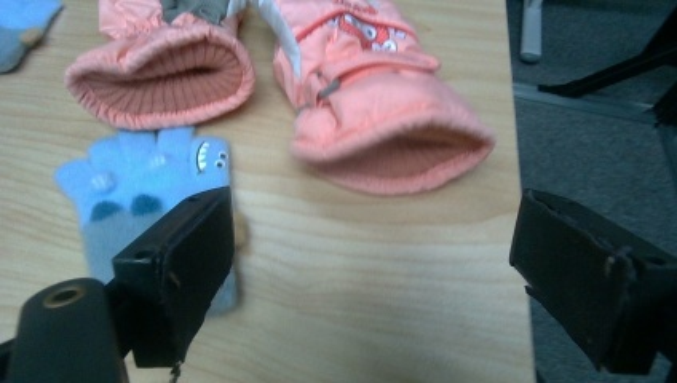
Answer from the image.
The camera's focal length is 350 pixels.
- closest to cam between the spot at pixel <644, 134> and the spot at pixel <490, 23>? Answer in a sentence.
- In the depth comparison of the spot at pixel <644, 134> and the spot at pixel <490, 23>, the closer one is the spot at pixel <490, 23>.
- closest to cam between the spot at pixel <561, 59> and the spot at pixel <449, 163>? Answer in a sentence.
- In the depth comparison of the spot at pixel <561, 59> and the spot at pixel <449, 163>, the closer one is the spot at pixel <449, 163>.
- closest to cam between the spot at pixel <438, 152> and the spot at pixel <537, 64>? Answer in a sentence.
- In the depth comparison of the spot at pixel <438, 152> and the spot at pixel <537, 64>, the closer one is the spot at pixel <438, 152>.
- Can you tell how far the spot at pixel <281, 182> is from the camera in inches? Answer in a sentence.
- The spot at pixel <281, 182> appears at a camera distance of 7.5 inches.
